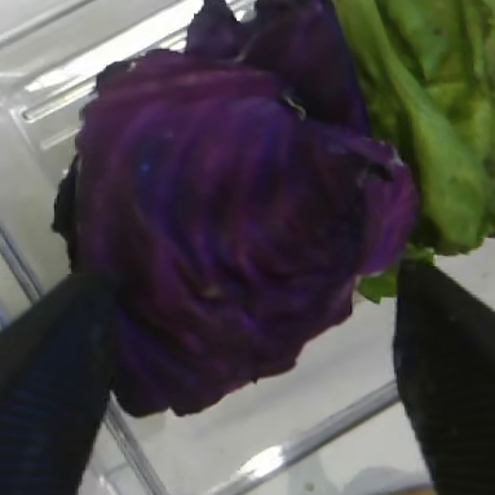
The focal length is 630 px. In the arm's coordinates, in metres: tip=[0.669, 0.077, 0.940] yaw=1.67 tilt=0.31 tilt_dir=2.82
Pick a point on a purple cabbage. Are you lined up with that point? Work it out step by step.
Purple cabbage: pixel (226, 231)
Going straight down, the gripper lands at: (229, 248)
Gap right in the image: about 0.000 m
Gap up in the image: about 0.005 m
Image right, in the arm's axes = (cos(yaw), sin(yaw)) = (cos(1.67), sin(1.67)) = (-0.099, 0.995)
Image up, in the arm's axes = (-sin(yaw), cos(yaw)) = (-0.995, -0.099)
Move = gap right * image right + gap up * image up = 0.000 * (-0.099, 0.995) + 0.005 * (-0.995, -0.099) = (-0.005, 0.000) m
New position = tip + move = (0.669, 0.077) + (-0.005, 0.000) = (0.664, 0.077) m
Length of the move = sqrt((-0.005)^2 + 0.000^2) = 0.005 m
Lined up (within 0.02 m)? 0.005 < 0.02, so yes
